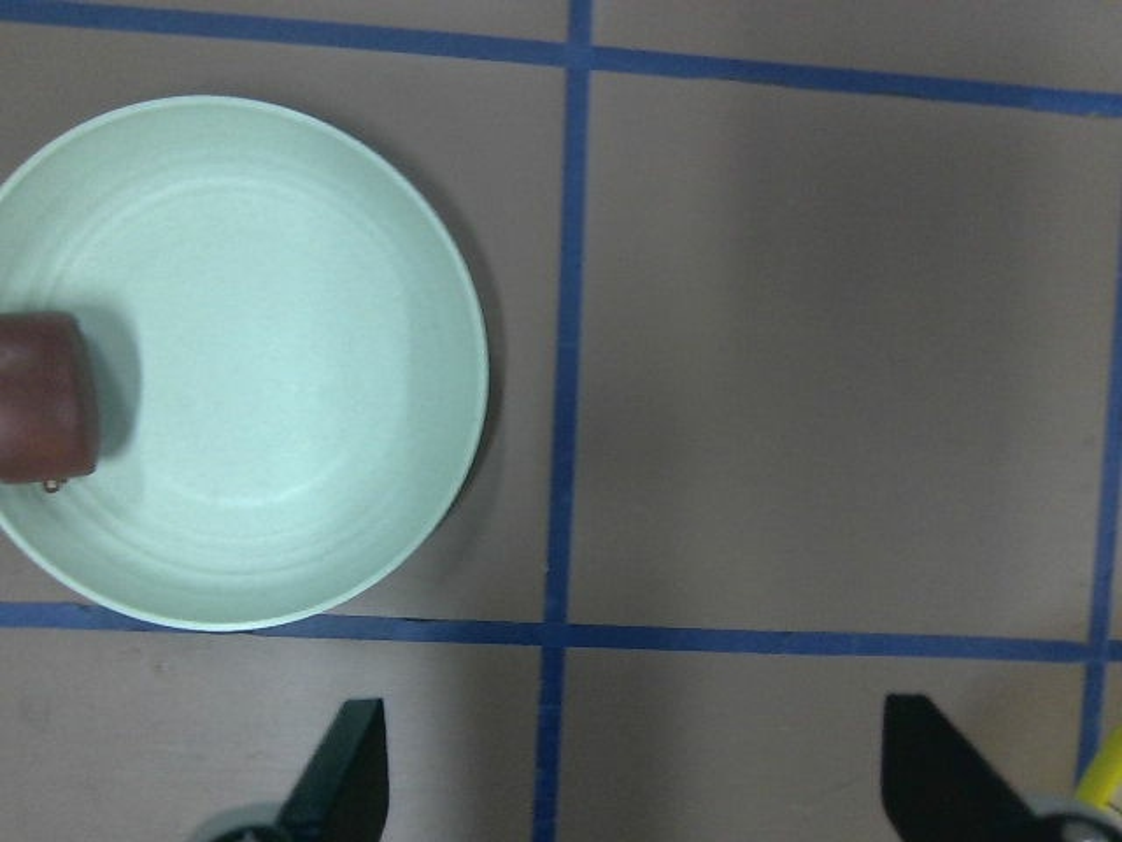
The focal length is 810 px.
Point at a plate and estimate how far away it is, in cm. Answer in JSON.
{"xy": [270, 297], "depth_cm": 32.5}
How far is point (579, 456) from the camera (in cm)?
34.1
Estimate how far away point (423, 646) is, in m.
0.34
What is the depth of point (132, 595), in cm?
31.5
